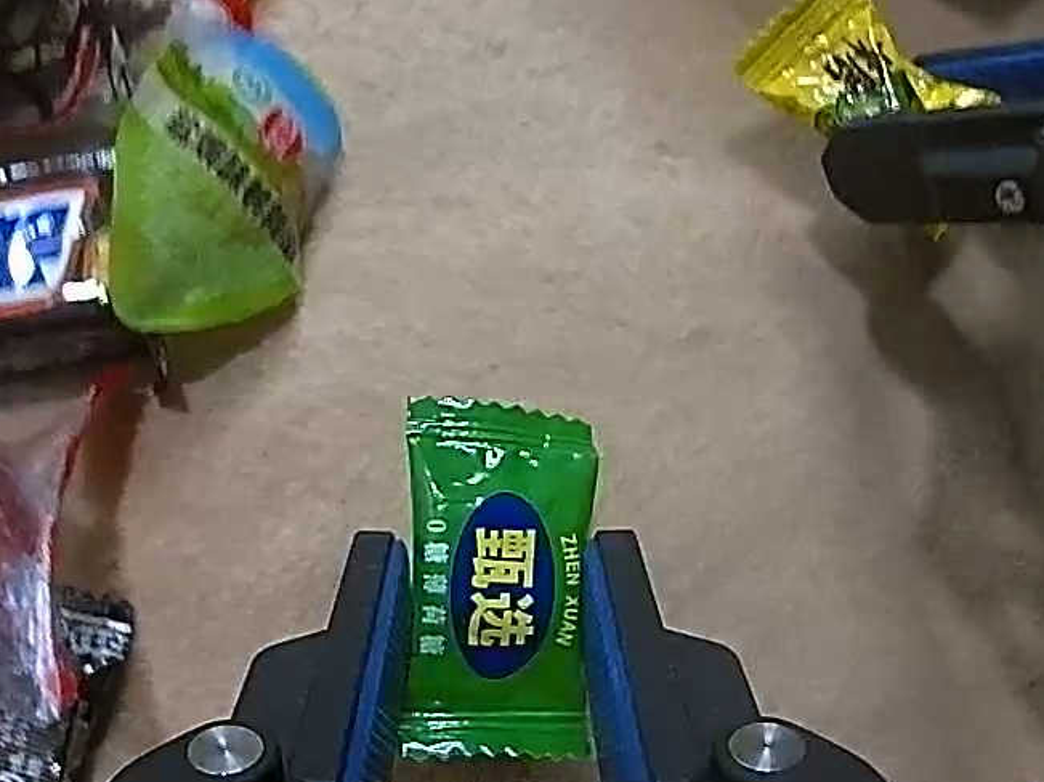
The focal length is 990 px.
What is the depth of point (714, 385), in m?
0.163
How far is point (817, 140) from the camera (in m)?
0.184
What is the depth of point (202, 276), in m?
0.134
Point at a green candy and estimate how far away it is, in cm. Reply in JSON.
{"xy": [499, 483], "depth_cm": 12.0}
